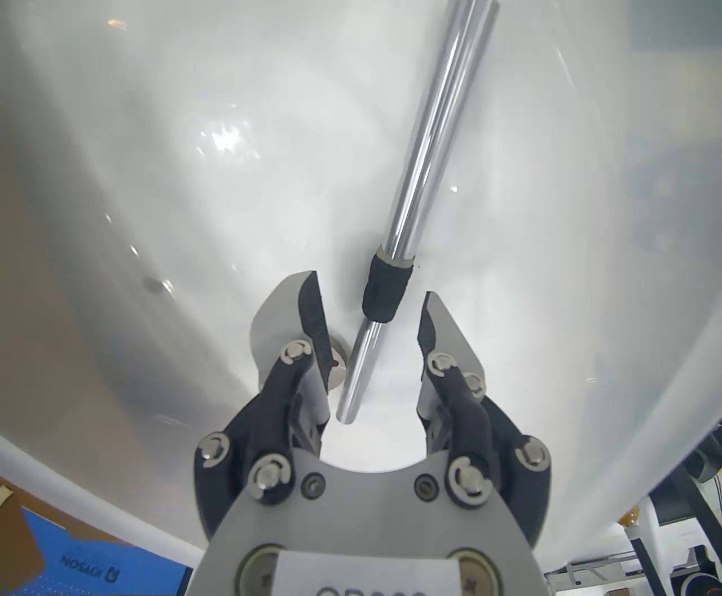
Looking at the point at <154, 243> and the chrome rod at <428, 130>, what sits nearer the lens is the chrome rod at <428, 130>.
From the point at <234, 70> to the chrome rod at <428, 130> it is eight centimetres.
Of the point at <234, 70> and the point at <176, 342>, the camera is farther from the point at <176, 342>.
Looking at the point at <497, 309> and the point at <437, 474>, what sits nearer the lens is the point at <437, 474>.
Straight-line distance, the point at <154, 243> to the point at <176, 342>: six centimetres.
The point at <104, 201> has a depth from the camera of twelve centimetres.
The depth at the point at <321, 491> is six centimetres.
